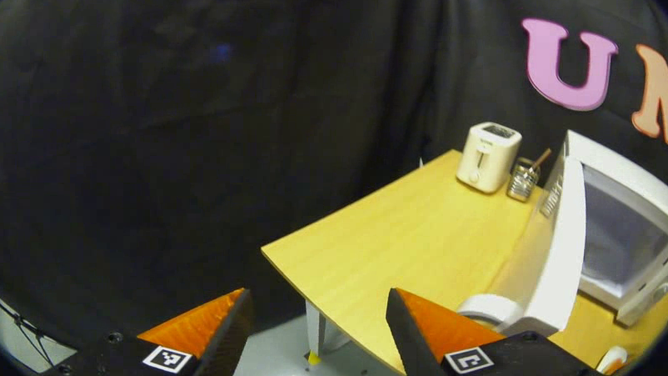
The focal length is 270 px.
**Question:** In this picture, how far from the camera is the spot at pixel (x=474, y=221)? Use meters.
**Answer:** 0.519 metres

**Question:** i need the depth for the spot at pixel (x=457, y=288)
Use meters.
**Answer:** 0.364 metres

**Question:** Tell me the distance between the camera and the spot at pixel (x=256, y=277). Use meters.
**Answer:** 0.716 metres

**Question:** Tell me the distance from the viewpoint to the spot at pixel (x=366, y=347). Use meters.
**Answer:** 0.278 metres

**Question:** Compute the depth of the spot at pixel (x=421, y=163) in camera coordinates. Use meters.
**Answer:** 1.017 metres

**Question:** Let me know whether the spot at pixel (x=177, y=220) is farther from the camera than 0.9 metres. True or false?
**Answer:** False

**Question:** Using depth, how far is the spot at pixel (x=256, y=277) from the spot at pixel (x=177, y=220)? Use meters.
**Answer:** 0.331 metres

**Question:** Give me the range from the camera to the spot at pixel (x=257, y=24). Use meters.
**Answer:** 0.405 metres

